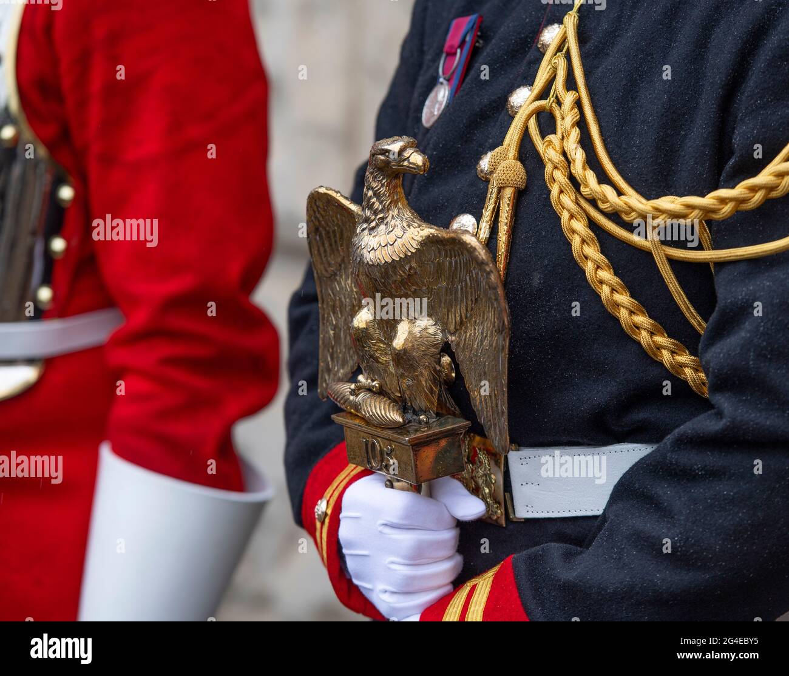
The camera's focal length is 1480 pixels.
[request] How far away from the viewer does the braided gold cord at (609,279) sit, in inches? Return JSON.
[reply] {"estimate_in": 38.6}
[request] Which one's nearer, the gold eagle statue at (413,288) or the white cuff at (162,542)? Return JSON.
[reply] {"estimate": "gold eagle statue"}
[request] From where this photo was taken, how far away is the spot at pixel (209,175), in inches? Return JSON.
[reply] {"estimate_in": 48.2}
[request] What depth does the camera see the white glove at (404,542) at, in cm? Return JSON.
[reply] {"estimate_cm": 106.1}
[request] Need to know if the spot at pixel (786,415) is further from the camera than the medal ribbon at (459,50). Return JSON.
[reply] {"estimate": false}
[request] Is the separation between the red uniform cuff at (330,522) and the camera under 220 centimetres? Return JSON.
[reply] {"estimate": true}
